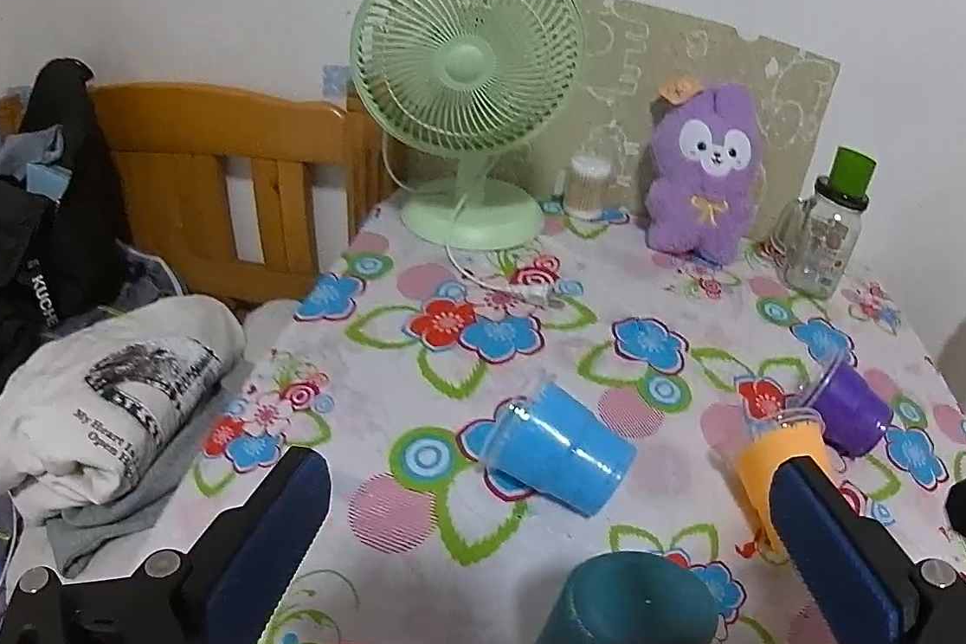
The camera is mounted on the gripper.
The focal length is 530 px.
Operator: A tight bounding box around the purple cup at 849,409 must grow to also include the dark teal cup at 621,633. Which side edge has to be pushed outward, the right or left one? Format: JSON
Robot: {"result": "left"}
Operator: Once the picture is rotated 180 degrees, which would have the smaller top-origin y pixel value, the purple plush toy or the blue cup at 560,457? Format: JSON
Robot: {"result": "the blue cup"}
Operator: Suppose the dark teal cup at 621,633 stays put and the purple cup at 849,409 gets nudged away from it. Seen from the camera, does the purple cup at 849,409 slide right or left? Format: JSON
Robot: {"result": "right"}
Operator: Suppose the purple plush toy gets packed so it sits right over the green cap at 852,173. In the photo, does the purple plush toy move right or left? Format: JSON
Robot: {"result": "right"}
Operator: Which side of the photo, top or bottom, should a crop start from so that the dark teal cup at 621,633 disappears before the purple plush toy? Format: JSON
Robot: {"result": "bottom"}
